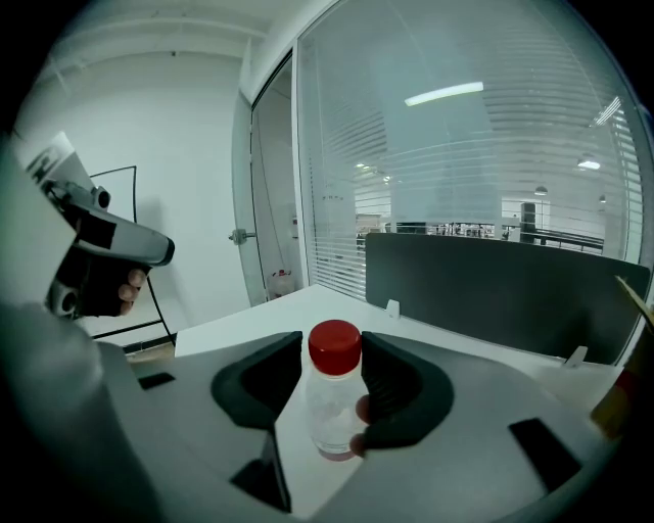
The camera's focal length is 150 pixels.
> Report the depth value at the white counter @ (308, 303).
~21.9 in
> Depth of point (257, 223) from the viewer?
~67.8 in
> What's the depth of point (318, 216) in this frame?
~27.8 in
> Distance of point (413, 207) from the lens?
~16.3 in
> From this vantage point, how far off is point (423, 335)?
~13.0 in
> Give the depth of point (217, 225) relative to the camera.
~26.8 in
> Need depth of point (213, 310) from the camera.
~29.9 in
